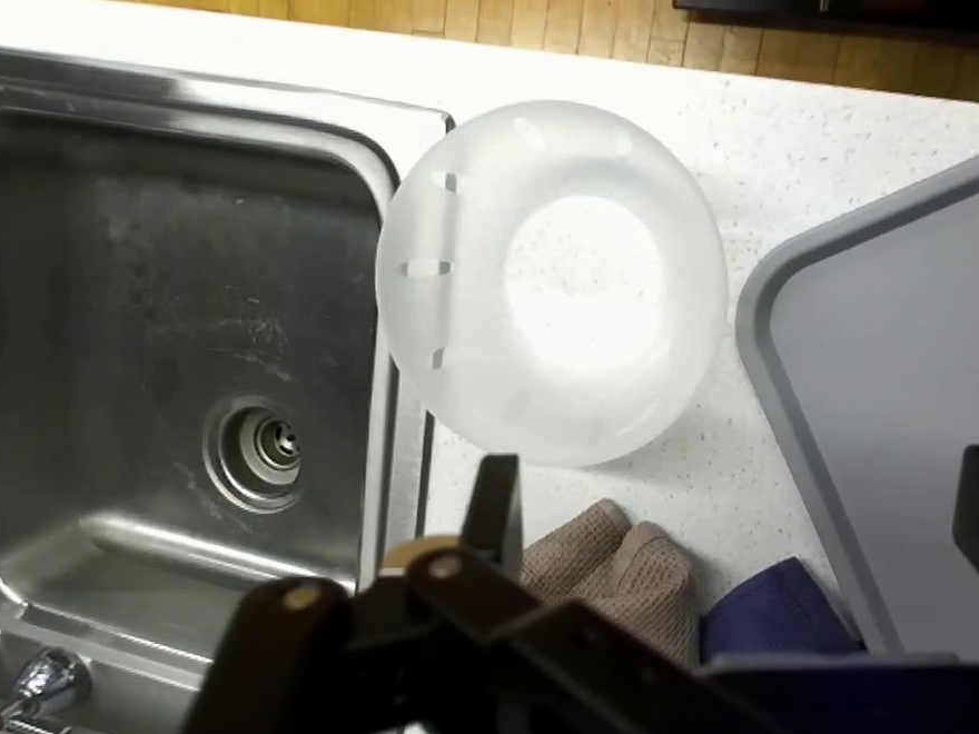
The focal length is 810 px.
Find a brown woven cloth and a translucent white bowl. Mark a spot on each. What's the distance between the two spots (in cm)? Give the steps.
Brown woven cloth: at (611, 563), depth ≈ 53.5 cm
Translucent white bowl: at (552, 276), depth ≈ 53.0 cm
Difference in the image plane ≈ 19.3 cm
Depth difference = 53.5 - 53.0 = 0.5 cm
Total distance = √(difference in the image plane² + depth difference²) = √(19.3² + 0.5²) = 19.3 cm
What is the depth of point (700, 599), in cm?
55.6
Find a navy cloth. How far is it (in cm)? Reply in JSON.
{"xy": [774, 618], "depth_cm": 50.4}
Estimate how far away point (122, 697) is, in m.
0.703
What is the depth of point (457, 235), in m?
0.517
